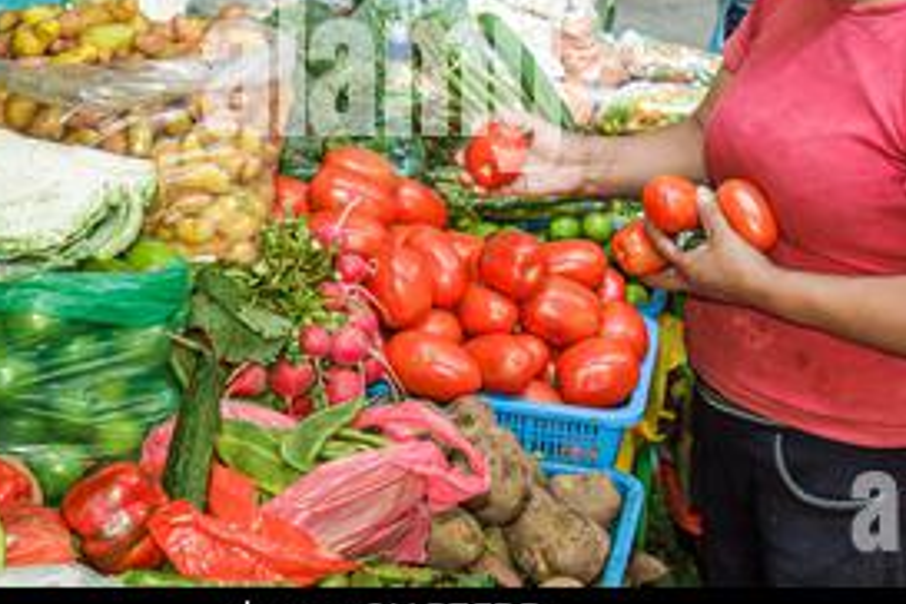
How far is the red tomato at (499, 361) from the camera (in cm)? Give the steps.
Edges: (476, 364), (543, 364)
Real size ≈ 12.4 cm
Size in pixels = 543 - 476 = 67 px
Focal length ≈ 1500 px
Depth = focal length * real size / size in pixels = 1500 * 12.4 / 67 = 277.6 cm
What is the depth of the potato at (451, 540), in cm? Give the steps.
Edges: (456, 510), (456, 571)
Real size ≈ 9.7 cm
Size in pixels = 571 - 510 = 61 px
Depth = focal length * real size / size in pixels = 1500 * 9.7 / 61 = 238.5 cm
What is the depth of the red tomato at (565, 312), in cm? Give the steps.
Edges: (532, 295), (597, 332)
Real size ≈ 14.2 cm
Size in pixels = sqrt((597 - 532)^2 + (332 - 295)^2) = 75 px
Depth = focal length * real size / size in pixels = 1500 * 14.2 / 75 = 284.0 cm
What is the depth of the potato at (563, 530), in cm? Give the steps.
Edges: (515, 520), (602, 573)
Real size ≈ 16.8 cm
Size in pixels = sqrt((602 - 515)^2 + (573 - 520)^2) = 102 px
Depth = focal length * real size / size in pixels = 1500 * 16.8 / 102 = 247.1 cm
